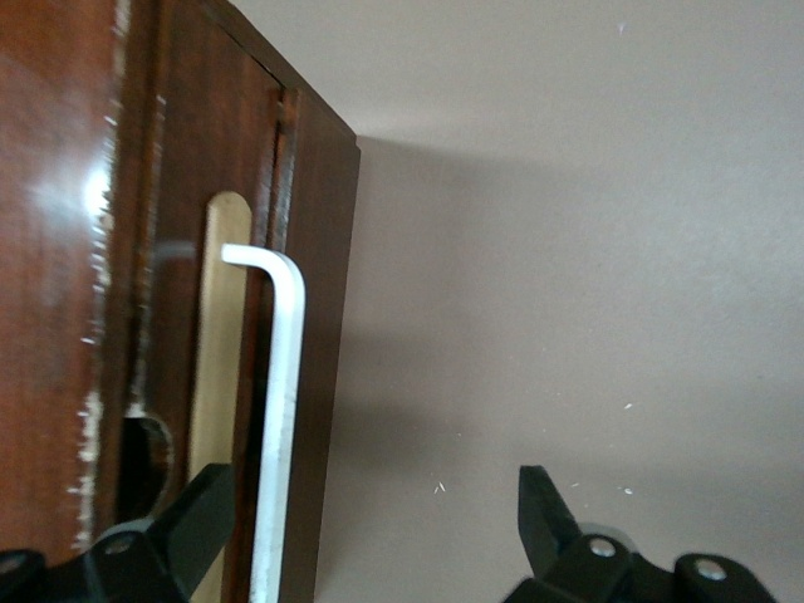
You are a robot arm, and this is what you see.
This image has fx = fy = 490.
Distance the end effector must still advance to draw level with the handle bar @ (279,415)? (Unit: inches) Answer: 0.9 inches forward.
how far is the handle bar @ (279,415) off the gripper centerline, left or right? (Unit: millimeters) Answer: Just about 38 millimeters left.
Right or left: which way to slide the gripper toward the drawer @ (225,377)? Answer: The drawer @ (225,377)? left.
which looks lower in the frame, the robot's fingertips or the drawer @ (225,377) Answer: The robot's fingertips are lower in the frame.
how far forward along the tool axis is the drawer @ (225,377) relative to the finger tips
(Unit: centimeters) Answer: Close to 3.3 centimeters.
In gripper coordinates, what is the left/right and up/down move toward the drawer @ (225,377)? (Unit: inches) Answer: Go 2.4 inches left and 1.2 inches up.
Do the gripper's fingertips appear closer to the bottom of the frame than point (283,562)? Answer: No.
